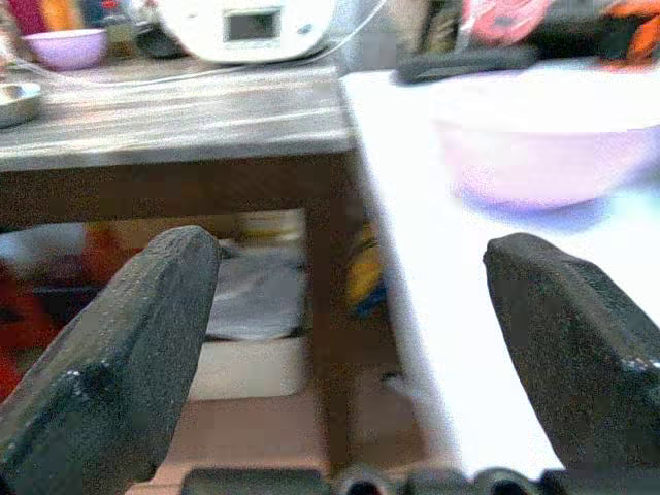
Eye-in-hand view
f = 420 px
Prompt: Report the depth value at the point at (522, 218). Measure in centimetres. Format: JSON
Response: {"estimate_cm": 23.6}

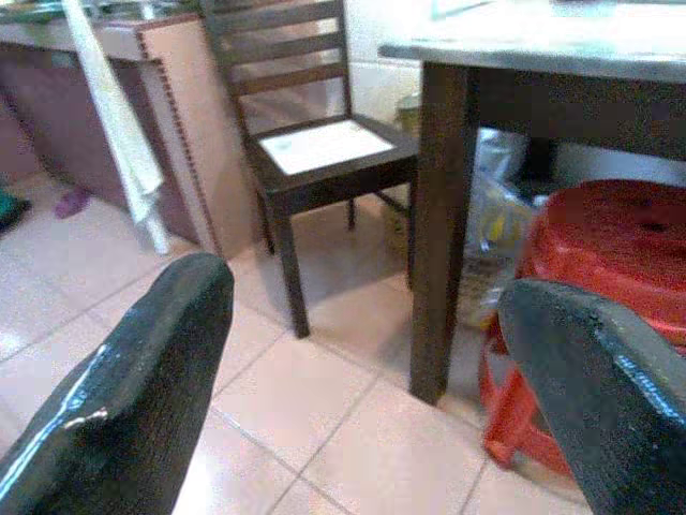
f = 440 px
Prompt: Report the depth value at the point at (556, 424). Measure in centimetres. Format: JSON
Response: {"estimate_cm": 8.4}

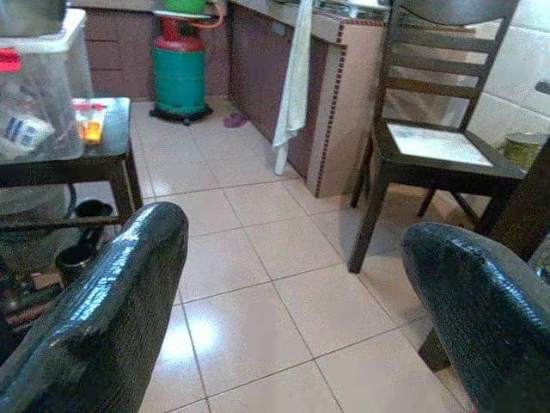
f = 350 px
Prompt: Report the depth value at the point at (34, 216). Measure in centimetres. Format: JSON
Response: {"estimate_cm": 91.5}

